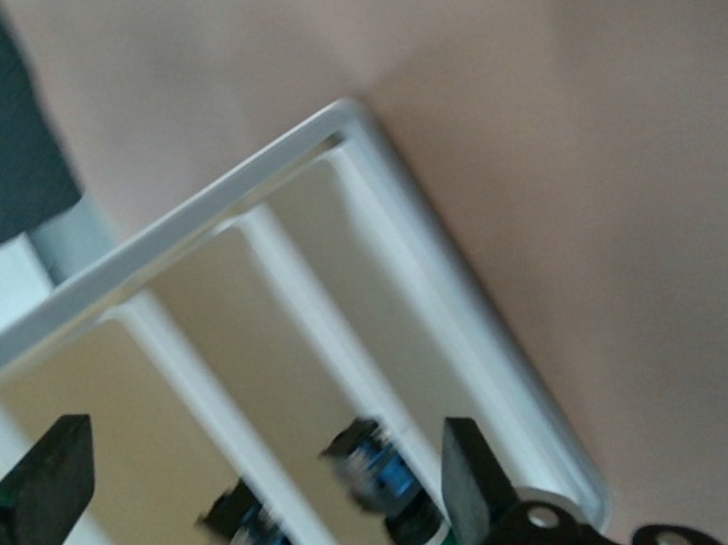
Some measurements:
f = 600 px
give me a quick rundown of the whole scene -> The wrist camera looks down at a white compartment tray sitting at an angle on a plain pinkish-brown surface. Two small dark parts with blue on them are in the tray near the bottom of the frame, close to the black gripper fingers. The image is a bit blurry, and a dark object is partly visible at the upper left.
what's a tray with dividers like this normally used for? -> sorting and holding small items
What's the horizontal offset of the point at (301, 296) from the tool tip in this view? Reply in plain English. -> Relative to the jaws, the side-to-side position of the point at (301, 296) is 0.008m right.
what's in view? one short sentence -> A white tray with divided compartments, two small dark parts with blue on them, black gripper fingers, and a dark object at the upper left, on a pinkish-brown surface.
The point at (301, 296): still ahead of the fingertips after they advance 0.24m in the direction they face? (Y/N) -> N
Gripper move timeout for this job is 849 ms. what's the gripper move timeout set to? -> 849 ms
